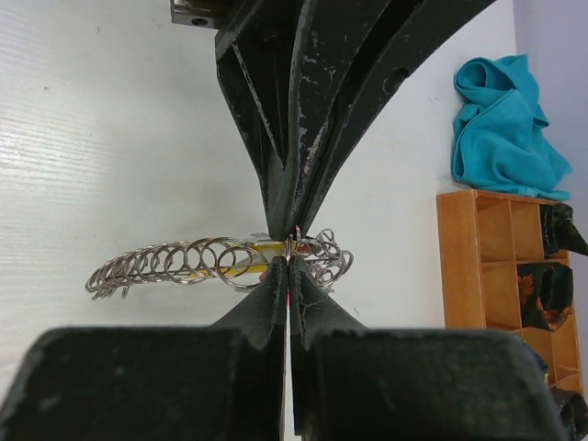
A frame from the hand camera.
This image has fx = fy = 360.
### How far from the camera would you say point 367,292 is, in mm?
About 371 mm.

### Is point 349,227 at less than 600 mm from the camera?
yes

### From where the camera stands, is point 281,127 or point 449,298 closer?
Closer: point 281,127

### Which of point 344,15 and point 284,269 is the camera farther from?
The farther one is point 284,269.

